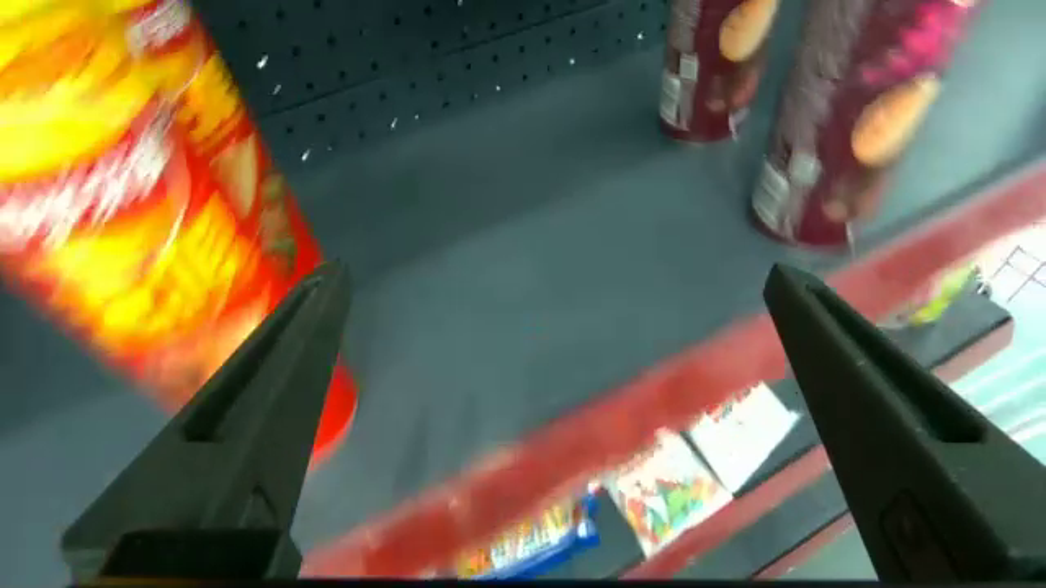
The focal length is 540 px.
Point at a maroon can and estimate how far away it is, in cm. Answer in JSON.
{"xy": [716, 26], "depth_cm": 32.1}
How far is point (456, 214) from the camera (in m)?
0.370
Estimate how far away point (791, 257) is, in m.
0.308
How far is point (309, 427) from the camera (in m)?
0.101
